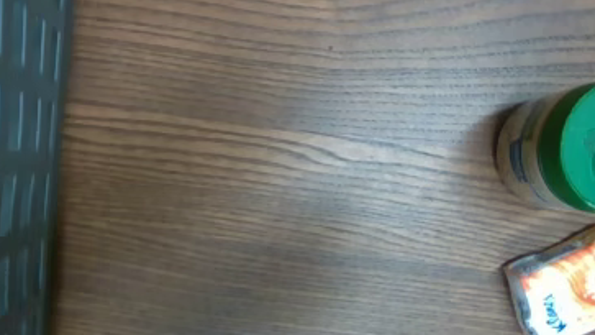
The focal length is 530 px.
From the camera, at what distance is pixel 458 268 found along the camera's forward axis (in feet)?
1.087

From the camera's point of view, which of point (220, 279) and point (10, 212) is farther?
point (220, 279)

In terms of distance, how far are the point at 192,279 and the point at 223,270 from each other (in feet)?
0.067

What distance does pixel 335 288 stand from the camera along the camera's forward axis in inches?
13.02

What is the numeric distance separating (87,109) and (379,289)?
0.210 m

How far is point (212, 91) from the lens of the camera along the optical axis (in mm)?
331

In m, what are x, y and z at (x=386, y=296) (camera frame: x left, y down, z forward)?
(-0.056, 0.082, 0.331)

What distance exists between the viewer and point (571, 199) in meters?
0.246

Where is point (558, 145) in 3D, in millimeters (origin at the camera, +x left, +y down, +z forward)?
(-119, -10, 239)

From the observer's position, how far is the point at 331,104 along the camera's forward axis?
13.06 inches

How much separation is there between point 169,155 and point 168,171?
10mm

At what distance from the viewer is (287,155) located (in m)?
0.331

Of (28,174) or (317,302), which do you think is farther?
(317,302)

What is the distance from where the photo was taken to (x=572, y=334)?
30.4cm

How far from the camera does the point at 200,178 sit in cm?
33.1

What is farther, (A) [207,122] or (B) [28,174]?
(A) [207,122]

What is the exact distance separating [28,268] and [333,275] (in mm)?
171

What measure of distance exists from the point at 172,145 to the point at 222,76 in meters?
0.051

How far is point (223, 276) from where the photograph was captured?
33.0 cm

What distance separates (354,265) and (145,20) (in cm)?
19.5

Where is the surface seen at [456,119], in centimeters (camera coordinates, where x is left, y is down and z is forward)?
(-9.9, -3.0, 33.2)
